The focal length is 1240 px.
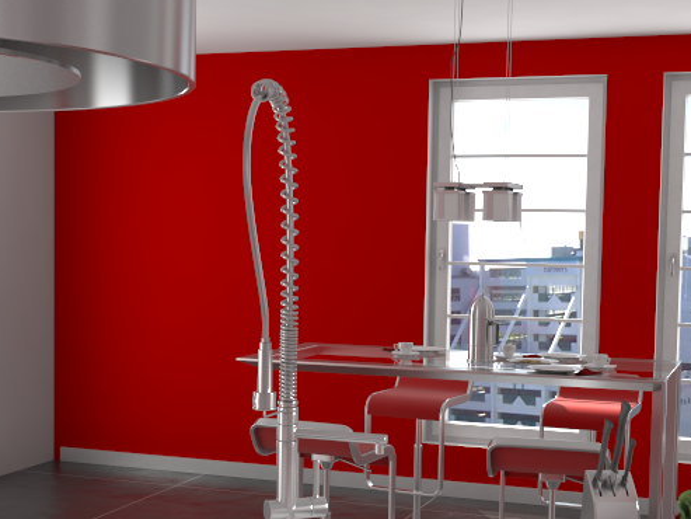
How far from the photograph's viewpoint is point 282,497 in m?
2.41

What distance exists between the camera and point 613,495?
2.42 m

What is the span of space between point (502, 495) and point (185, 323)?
12.0 ft

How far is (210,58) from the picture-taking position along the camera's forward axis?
7.65 meters

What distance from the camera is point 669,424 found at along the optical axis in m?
5.21

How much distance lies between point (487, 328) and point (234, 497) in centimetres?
254

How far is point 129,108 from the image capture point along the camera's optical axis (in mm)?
7843

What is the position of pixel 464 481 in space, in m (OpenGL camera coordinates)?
(0.69, -1.29, -7.16)

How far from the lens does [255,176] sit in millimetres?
7566

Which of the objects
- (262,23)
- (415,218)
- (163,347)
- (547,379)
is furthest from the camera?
(163,347)

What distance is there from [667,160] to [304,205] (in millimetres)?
2099

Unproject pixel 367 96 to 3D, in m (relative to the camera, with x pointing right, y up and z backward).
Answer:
(0.13, 0.95, -7.32)

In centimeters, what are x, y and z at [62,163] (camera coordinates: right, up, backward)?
(-183, 62, -801)

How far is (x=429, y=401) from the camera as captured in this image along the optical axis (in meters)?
5.87

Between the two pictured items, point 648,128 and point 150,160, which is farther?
point 150,160

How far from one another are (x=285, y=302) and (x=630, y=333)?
4.73 meters

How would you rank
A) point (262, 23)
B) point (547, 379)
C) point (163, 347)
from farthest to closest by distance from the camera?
point (163, 347) → point (262, 23) → point (547, 379)

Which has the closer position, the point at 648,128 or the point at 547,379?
the point at 547,379

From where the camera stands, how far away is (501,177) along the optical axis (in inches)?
283

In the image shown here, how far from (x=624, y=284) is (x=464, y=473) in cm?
142

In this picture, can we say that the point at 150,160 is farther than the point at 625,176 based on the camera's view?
Yes

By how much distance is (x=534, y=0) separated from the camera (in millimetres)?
5828

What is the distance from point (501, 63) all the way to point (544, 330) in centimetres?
152
